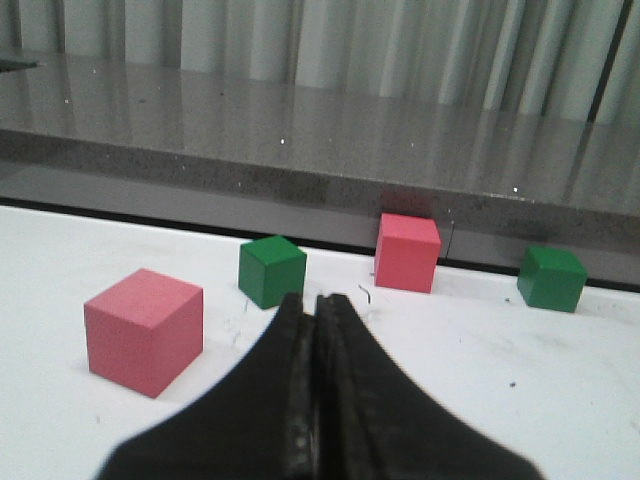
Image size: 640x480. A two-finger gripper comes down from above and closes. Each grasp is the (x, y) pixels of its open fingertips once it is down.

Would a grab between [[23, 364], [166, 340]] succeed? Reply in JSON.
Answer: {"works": false, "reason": "finger_hits_object"}

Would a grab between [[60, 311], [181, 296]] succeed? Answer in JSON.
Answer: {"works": false, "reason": "slips"}

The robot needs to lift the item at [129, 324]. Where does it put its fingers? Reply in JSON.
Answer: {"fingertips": [[80, 343], [205, 316]]}

